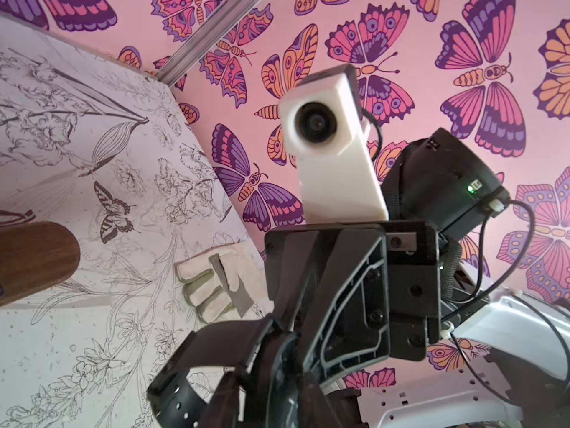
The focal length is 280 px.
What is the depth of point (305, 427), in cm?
7.0
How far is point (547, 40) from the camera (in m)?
0.509
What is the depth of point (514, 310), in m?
0.273
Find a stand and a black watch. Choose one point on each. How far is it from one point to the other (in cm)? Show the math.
Stand: pixel (26, 260), depth ~ 20.5 cm
Black watch: pixel (280, 399), depth ~ 8.6 cm
Gap across the image ~ 18.3 cm
Depth gap = 20.5 - 8.6 = 11.9 cm
Straight-line distance = sqrt(gap across the image**2 + depth gap**2) = sqrt(18.3**2 + 11.9**2) = 21.8 cm
